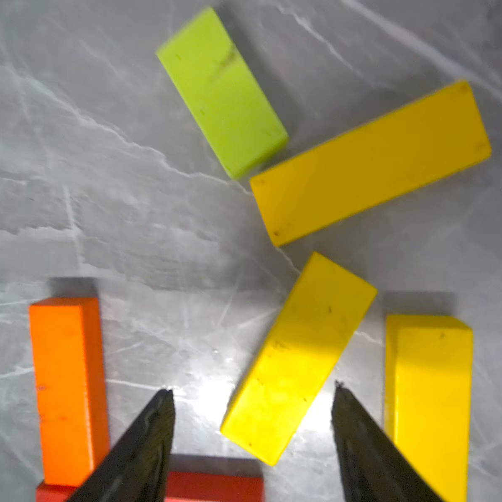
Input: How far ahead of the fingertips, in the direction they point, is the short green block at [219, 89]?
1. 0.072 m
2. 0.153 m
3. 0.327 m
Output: 1. 0.072 m
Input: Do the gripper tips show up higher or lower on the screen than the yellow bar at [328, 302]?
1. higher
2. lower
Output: 2. lower
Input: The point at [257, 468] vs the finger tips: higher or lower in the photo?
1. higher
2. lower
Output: 2. lower
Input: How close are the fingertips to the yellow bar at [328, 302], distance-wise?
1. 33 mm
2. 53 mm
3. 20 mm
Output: 2. 53 mm
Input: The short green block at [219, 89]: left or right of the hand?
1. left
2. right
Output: 1. left
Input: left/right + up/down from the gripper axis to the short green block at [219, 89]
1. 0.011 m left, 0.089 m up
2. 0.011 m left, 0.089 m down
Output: 1. 0.011 m left, 0.089 m up
